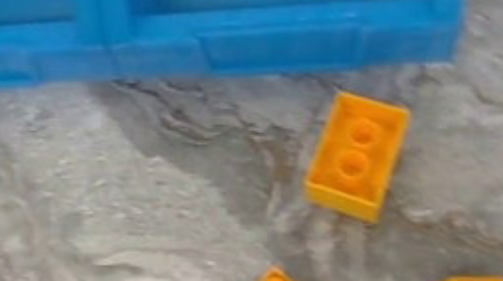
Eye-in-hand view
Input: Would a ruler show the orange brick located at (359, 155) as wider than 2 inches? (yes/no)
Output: No.
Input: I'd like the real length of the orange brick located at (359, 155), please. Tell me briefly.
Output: It measures roughly 2.0 inches.
